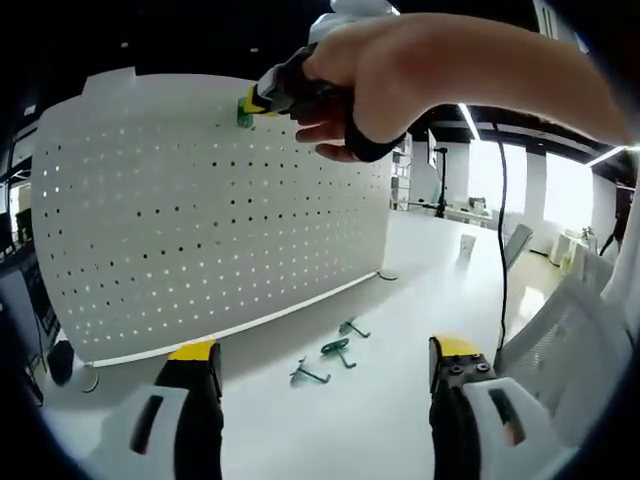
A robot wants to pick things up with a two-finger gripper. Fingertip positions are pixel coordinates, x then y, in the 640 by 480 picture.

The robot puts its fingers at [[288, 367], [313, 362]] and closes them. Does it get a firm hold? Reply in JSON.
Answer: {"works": true}

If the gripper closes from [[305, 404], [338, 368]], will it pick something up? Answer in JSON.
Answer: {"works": false, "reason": "slips"}

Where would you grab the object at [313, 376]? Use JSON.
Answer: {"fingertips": [[276, 383], [325, 366]]}

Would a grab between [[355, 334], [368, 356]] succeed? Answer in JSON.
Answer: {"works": false, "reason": "misses"}

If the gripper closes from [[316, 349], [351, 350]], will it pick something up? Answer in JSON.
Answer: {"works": false, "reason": "slips"}

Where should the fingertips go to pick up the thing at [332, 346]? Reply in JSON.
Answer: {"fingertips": [[326, 339], [342, 361]]}

